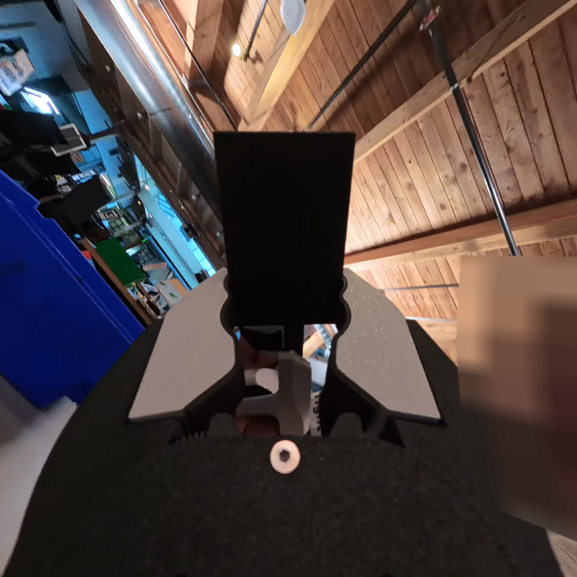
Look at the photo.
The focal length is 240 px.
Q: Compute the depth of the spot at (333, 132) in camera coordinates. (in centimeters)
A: Roughly 9.1 centimeters from the viewpoint.
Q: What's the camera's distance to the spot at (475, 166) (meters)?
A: The depth is 2.114 meters.
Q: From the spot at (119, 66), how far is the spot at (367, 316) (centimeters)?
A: ~569.3 centimeters
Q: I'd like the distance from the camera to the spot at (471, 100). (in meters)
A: Close to 1.889 meters.
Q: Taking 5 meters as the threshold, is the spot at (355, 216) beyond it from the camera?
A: no
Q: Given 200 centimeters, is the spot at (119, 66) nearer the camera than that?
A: no
